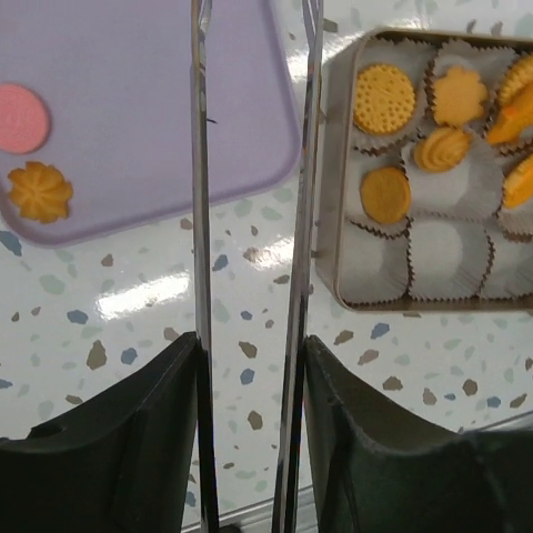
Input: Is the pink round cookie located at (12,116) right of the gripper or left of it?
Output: That's left.
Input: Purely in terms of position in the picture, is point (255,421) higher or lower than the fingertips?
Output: In the picture, point (255,421) appears lower than the fingertips.
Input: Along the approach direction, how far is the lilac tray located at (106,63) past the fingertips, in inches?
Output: 8.5 in from the fingertips.
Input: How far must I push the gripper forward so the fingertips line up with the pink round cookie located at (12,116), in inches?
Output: About 7.4 in along the axis.
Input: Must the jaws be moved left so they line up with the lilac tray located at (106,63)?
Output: yes
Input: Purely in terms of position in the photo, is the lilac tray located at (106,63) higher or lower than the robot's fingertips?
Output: In the photo, the lilac tray located at (106,63) appears higher than the robot's fingertips.
